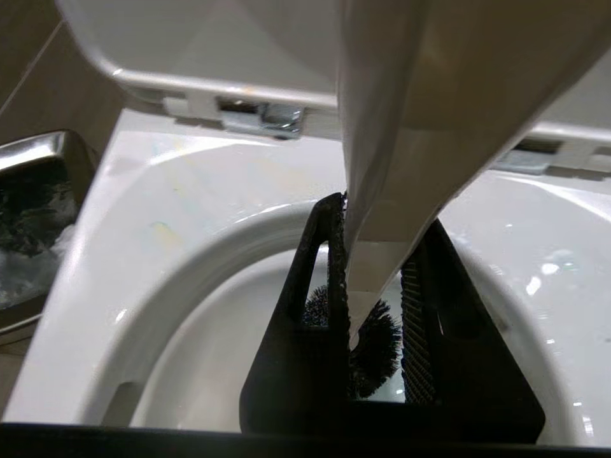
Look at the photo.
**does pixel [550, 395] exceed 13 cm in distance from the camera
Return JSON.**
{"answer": true}

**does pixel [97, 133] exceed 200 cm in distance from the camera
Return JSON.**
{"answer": false}

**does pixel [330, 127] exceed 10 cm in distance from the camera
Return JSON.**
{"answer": true}

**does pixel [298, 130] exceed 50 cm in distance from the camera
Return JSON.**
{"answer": false}

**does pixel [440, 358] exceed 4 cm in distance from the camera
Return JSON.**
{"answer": true}

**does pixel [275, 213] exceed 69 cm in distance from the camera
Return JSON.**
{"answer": false}

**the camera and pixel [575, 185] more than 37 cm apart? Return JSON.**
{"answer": false}

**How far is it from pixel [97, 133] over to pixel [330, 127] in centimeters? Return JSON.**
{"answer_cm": 55.5}

